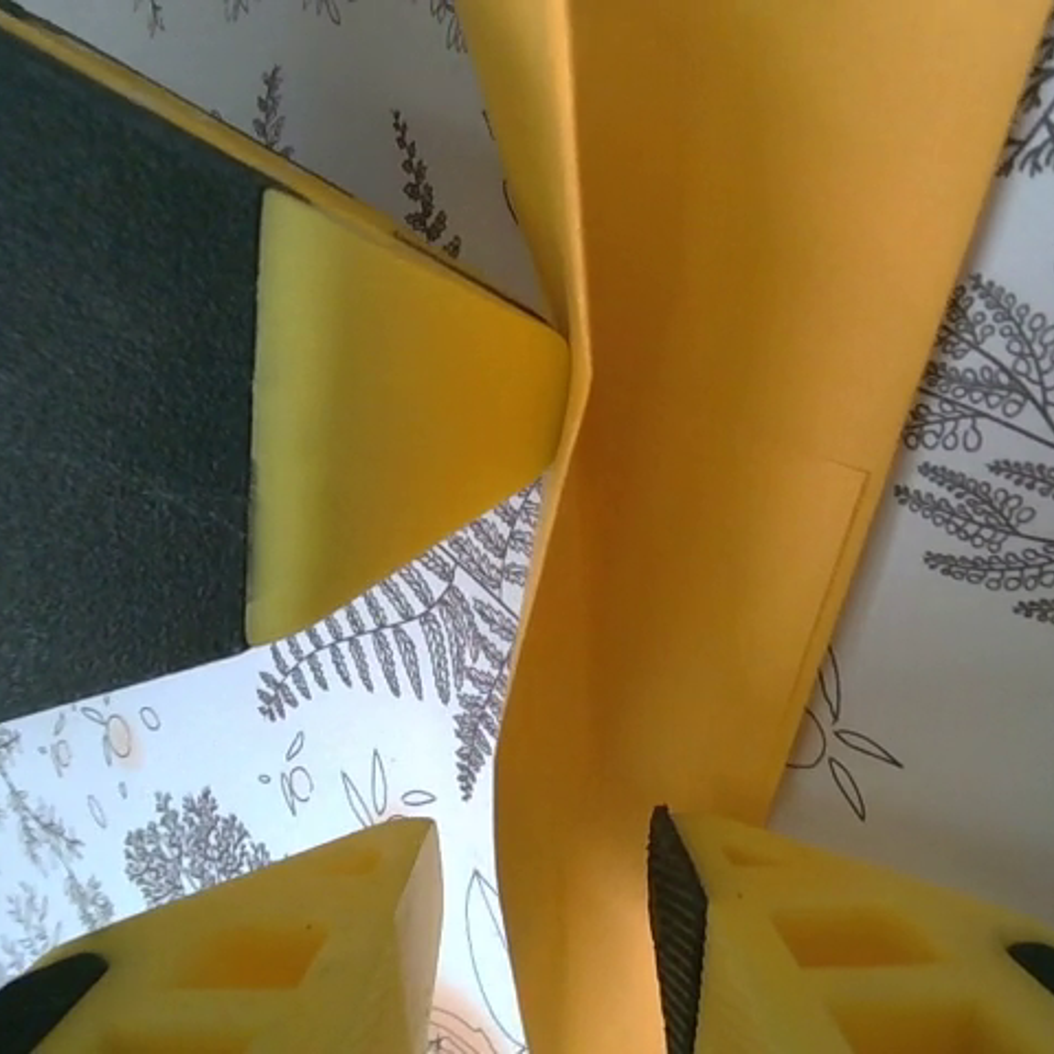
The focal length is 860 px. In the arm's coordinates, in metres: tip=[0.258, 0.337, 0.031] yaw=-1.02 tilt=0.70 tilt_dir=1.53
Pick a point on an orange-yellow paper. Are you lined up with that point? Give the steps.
Orange-yellow paper: pixel (749, 176)
Going straight down, the gripper lands at: (621, 804)
Offset right in the picture ≈ 0.018 m
Offset up in the picture ≈ 0.071 m
Picture right, in the arm's axes = (cos(yaw), sin(yaw)) = (cos(-1.02), sin(-1.02)) = (0.523, -0.852)
Picture up, in the arm's axes = (-sin(yaw), cos(yaw)) = (0.852, 0.523)
Move = offset right · picture right + offset up · picture up = 0.018 · (0.523, -0.852) + 0.071 · (0.852, 0.523) = (0.070, 0.022) m
Target = tip + move = (0.258, 0.337) + (0.070, 0.022) = (0.328, 0.359) m
Length of the move = √(0.070² + 0.022²) = 0.073 m
Lined up (within 0.02 m)? 0.073 ≥ 0.02, so no
